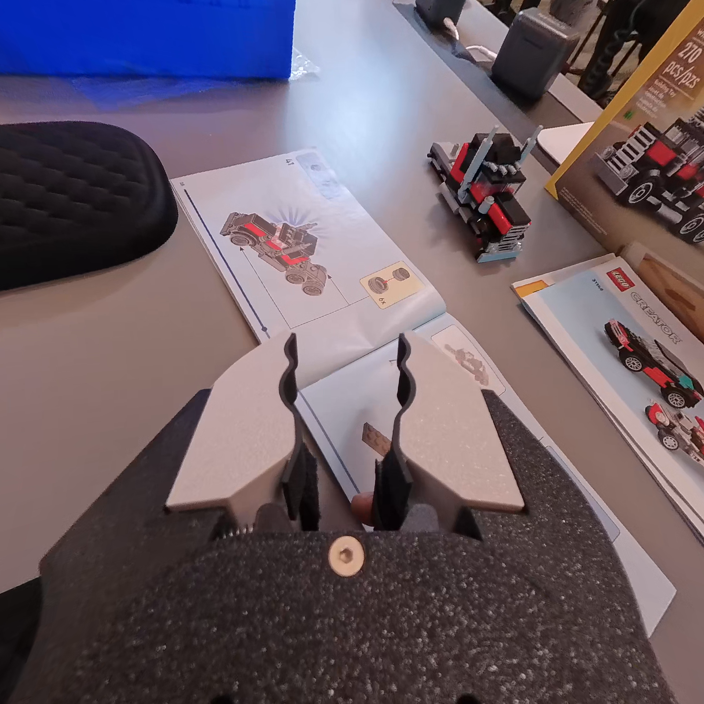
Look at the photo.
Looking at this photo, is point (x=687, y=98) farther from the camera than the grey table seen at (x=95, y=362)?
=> Yep.
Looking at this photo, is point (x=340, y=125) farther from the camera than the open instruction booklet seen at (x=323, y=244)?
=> Yep.
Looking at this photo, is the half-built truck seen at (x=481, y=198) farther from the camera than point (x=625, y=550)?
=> Yep.
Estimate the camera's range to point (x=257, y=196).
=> 0.234 m.
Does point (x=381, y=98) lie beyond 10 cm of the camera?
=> Yep.
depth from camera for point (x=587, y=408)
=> Roughly 0.199 m from the viewpoint.
